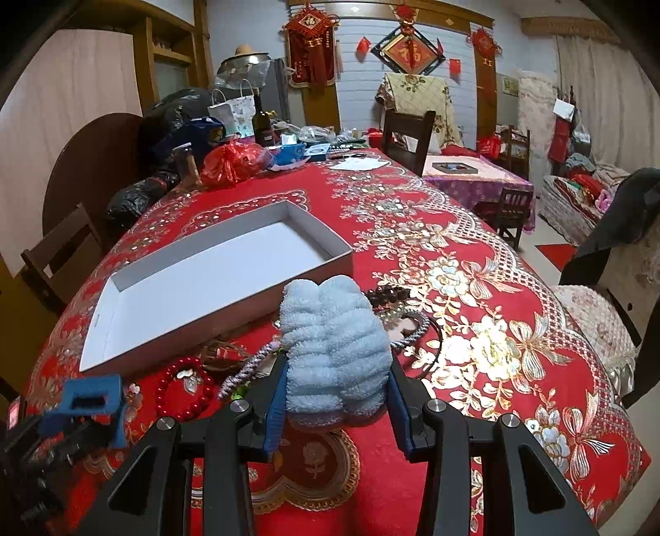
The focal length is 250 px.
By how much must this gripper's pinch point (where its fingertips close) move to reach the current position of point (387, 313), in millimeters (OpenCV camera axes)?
(46, -19, 83)

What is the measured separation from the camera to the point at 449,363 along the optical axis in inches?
7.38

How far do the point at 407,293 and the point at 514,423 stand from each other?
0.170m

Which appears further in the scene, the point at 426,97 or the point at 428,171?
the point at 426,97

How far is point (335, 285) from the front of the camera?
133 mm

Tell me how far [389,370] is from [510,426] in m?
0.056

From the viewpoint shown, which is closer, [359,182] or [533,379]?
[533,379]

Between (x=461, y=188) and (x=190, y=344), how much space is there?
6.304 ft

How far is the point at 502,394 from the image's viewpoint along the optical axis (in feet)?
0.509

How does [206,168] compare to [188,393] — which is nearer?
[188,393]

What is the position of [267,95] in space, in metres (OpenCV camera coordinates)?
(-0.500, -1.550, 1.498)

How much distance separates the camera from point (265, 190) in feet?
1.917

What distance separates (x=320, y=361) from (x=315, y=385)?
11 mm

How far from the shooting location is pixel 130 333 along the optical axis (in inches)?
9.80

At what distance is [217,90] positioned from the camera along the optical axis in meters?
1.325

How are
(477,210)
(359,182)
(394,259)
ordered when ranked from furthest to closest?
1. (477,210)
2. (359,182)
3. (394,259)

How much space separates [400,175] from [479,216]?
142.9 cm

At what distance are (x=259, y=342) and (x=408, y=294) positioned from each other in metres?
0.145

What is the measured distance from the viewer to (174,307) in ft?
0.908

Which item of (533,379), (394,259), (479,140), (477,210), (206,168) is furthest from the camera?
(479,140)

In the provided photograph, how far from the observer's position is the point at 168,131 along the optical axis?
36.68 inches

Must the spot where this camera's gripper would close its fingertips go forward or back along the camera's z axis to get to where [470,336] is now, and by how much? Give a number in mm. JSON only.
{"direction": "forward", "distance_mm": 74}

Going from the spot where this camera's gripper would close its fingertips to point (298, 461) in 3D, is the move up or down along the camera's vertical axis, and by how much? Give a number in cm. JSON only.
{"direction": "down", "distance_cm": 7.6}

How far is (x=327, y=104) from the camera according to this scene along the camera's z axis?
7.213 feet

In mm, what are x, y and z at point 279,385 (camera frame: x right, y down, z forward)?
(-21, 37, 95)

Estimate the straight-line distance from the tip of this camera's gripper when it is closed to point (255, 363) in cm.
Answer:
6.4

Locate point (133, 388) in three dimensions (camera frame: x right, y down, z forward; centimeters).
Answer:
(-20.5, 9.8, 18.9)
